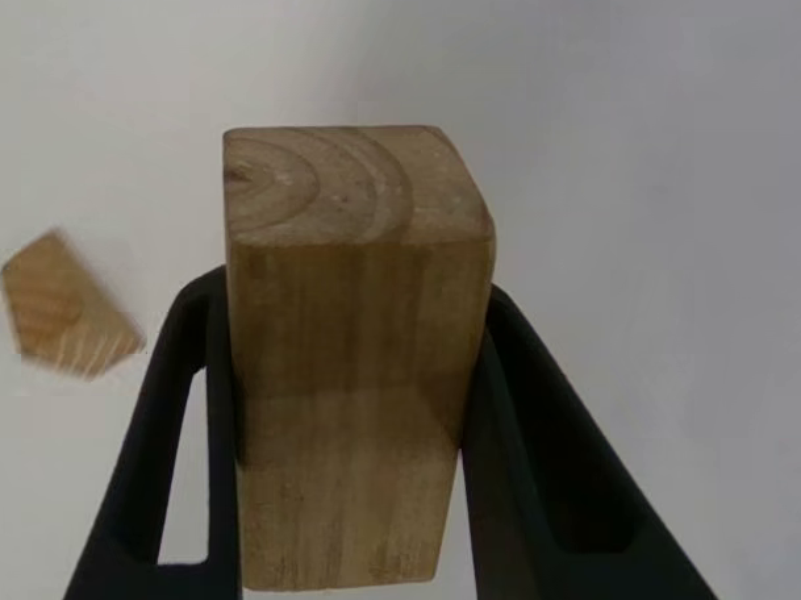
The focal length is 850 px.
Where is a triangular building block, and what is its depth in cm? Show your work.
Location: (63, 307)
Edges: (12, 255), (105, 373)
Apparent size = √((105 − 12)² + (373 − 255)²) = 150 px
True size ≈ 4.8 cm
Depth = focal length × true size / apparent size = 850 × 4.8 / 150 = 27.2 cm
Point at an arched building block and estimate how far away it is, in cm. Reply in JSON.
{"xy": [354, 349], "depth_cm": 9.9}
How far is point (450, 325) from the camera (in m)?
0.098
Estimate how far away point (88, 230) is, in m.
0.265
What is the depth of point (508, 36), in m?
0.231
